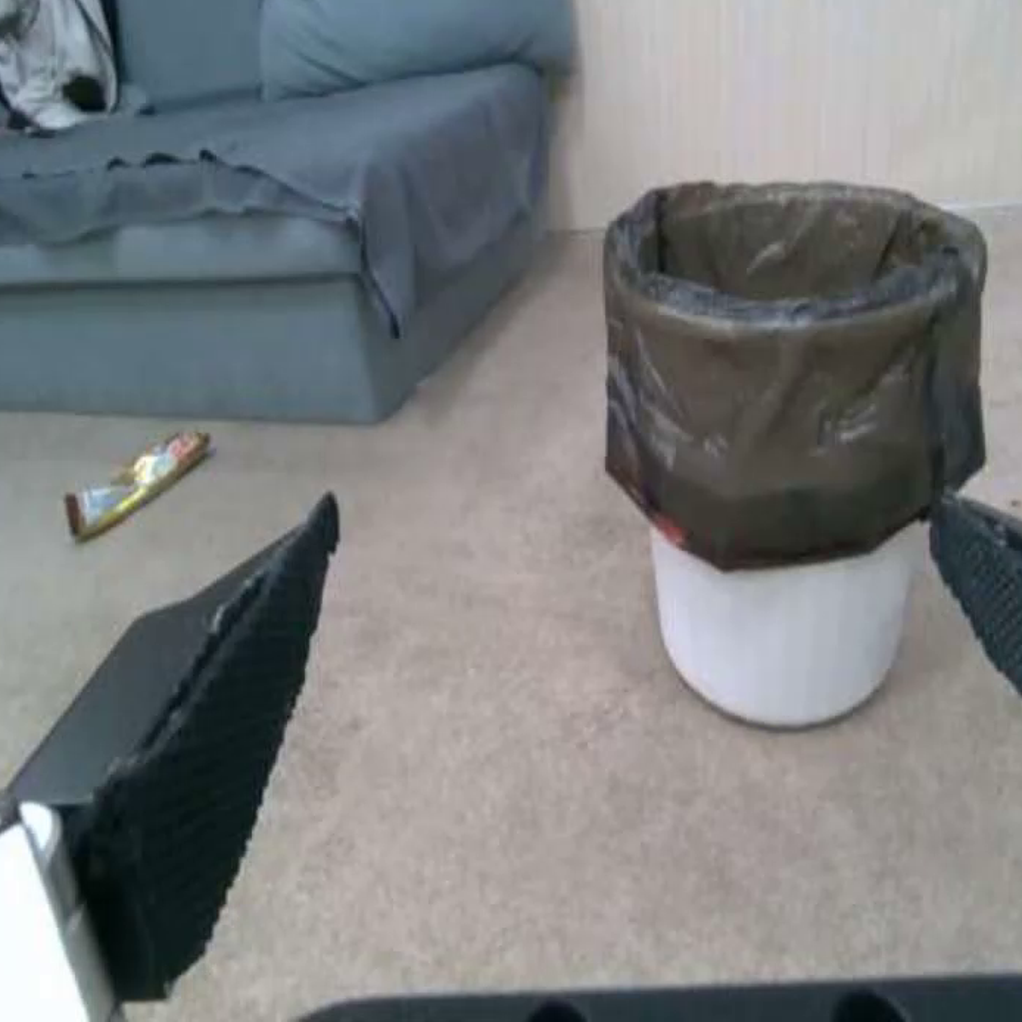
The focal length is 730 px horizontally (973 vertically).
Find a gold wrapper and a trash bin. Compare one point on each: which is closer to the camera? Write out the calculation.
Gold wrapper: pixel (96, 508), depth: about 89.9 cm
Trash bin: pixel (798, 324), depth: about 42.7 cm
Compare the depths: 42.7 < 89.9
Answer: trash bin
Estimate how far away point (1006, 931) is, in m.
0.403
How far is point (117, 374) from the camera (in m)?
1.176
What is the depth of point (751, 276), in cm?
64.0
